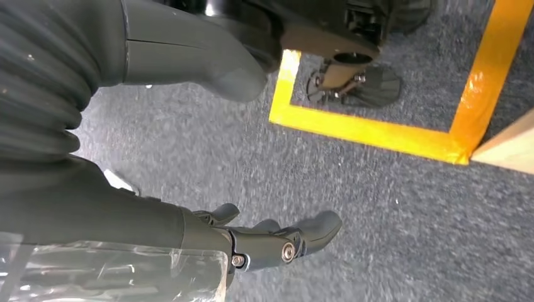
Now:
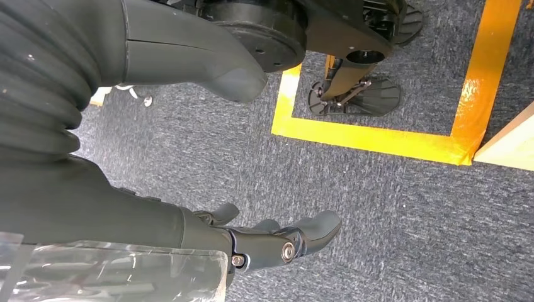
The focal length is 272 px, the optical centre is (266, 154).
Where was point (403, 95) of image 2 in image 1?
[404, 88]
